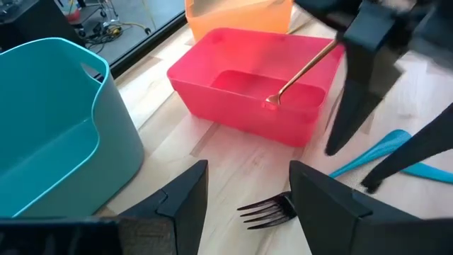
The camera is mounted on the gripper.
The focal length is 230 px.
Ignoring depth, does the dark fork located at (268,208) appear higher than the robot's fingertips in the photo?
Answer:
No.
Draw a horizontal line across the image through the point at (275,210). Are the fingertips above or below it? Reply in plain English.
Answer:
The fingertips appear above the point at (275,210) in the image.
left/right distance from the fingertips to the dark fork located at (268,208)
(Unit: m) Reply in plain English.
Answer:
Lining my fingers up with the dark fork located at (268,208) takes a sideways move of 0.028 meters to the right.
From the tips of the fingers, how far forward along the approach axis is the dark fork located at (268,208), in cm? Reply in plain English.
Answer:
The gripper's remaining advance to be level with the dark fork located at (268,208) is 8.5 centimeters.
